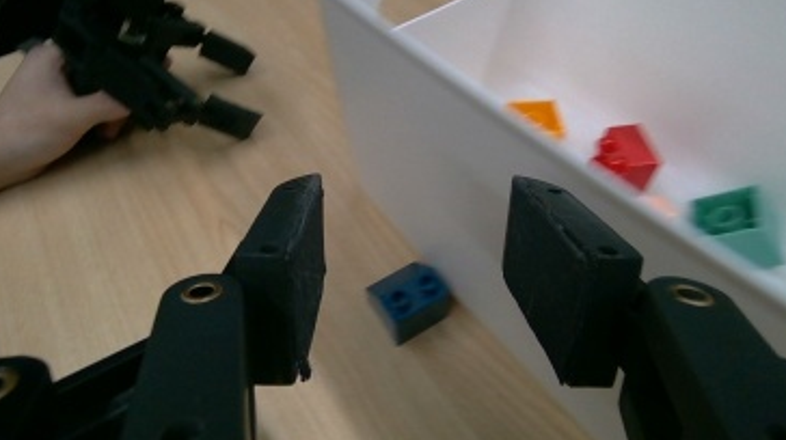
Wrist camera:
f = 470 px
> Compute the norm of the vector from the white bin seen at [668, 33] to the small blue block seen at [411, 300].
I'd say 203 millimetres.
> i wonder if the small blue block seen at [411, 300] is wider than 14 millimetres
yes
